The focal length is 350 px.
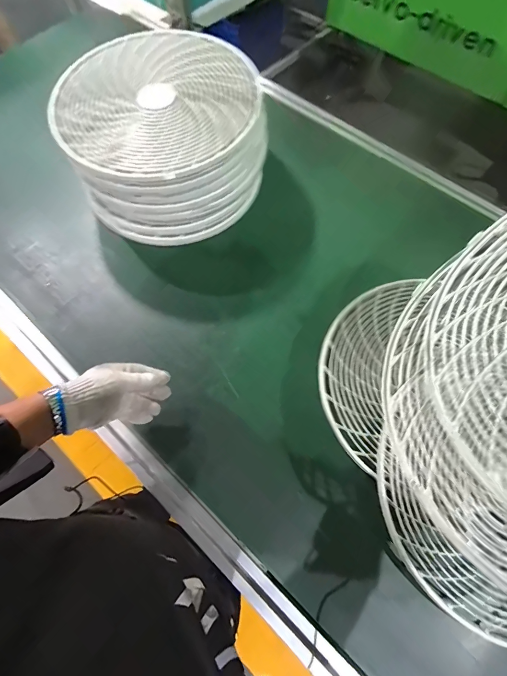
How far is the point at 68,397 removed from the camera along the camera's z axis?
44.0 cm

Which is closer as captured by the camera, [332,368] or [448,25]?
[332,368]

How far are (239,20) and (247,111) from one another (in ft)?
7.285

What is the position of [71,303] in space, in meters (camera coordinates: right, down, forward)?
(-0.359, -0.068, 0.682)

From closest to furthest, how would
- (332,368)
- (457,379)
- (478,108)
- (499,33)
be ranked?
1. (457,379)
2. (332,368)
3. (499,33)
4. (478,108)

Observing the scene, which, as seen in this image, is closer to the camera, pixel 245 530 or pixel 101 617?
pixel 101 617

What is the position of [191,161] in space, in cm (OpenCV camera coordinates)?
(-11.1, -31.7, 62.2)

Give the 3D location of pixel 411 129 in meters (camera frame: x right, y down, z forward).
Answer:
(0.922, -1.219, 2.023)

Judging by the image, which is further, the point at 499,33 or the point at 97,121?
the point at 499,33

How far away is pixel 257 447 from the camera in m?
0.580

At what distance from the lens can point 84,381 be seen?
0.458 m

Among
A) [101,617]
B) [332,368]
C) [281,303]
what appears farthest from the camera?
[281,303]

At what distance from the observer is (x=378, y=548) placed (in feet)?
1.686

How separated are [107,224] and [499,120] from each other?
2025 mm

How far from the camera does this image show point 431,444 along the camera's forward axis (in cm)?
36.7

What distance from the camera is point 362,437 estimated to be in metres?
0.572

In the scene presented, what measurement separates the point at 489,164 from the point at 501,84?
2.707ft

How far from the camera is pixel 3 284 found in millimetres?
719

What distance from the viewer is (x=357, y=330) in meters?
0.647

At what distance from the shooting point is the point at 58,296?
68.3cm

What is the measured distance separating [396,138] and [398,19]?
0.929 m

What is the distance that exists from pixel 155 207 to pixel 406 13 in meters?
1.259

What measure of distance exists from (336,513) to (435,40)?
5.174ft
